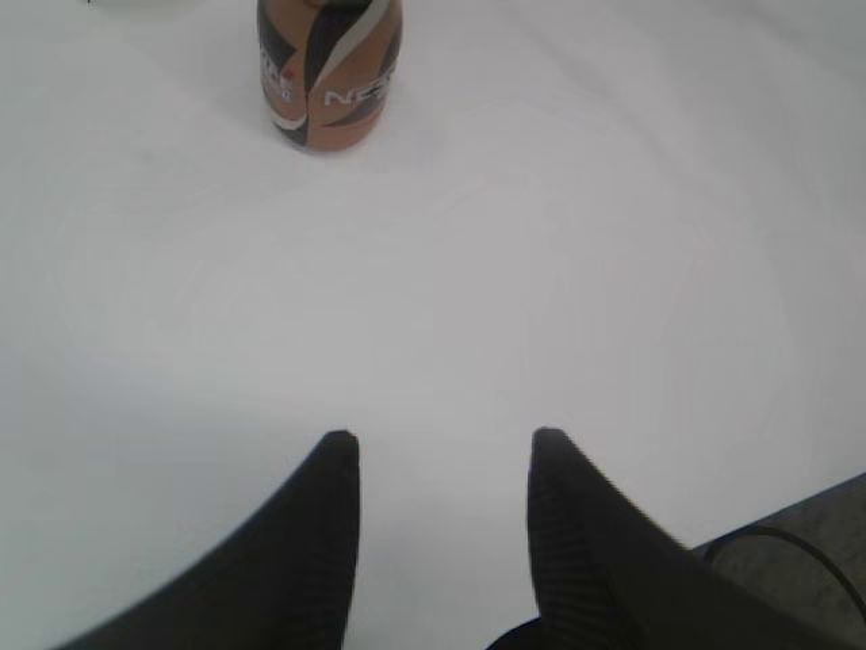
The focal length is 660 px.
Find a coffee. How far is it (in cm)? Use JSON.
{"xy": [329, 81], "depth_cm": 26.1}
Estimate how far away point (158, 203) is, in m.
0.308
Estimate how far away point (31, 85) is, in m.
0.305
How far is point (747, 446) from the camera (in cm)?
35.3
